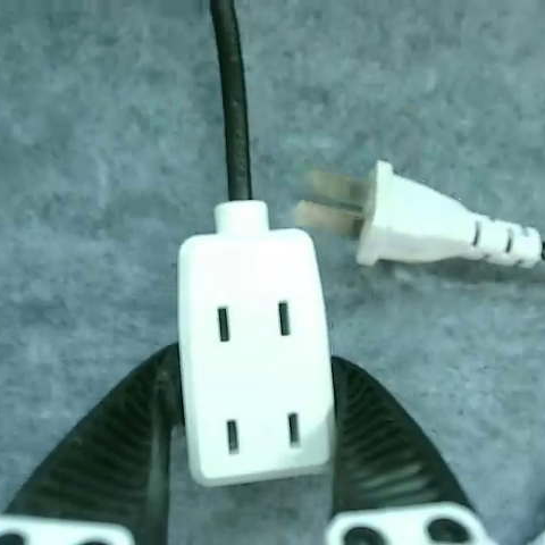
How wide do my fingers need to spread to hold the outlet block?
About 33 mm across.
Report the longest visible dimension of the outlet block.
About 61 mm, I think.
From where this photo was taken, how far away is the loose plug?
The camera is 140 mm from the loose plug.
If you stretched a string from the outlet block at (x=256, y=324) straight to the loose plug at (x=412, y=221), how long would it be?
That's roughly 56 mm.
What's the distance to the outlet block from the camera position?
113 mm, roughly.
